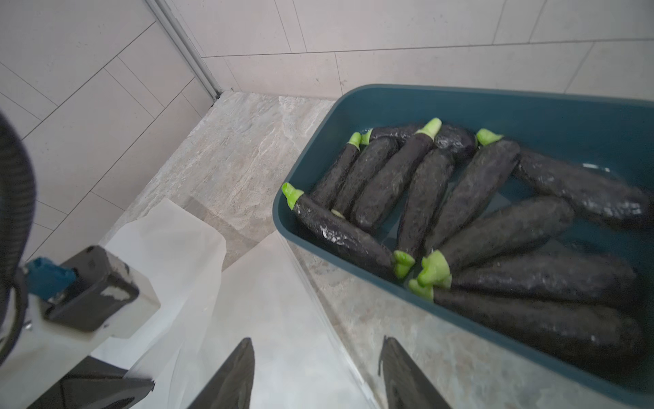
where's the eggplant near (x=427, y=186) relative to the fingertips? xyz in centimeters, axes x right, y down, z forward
(12.9, -8.3, 17.1)

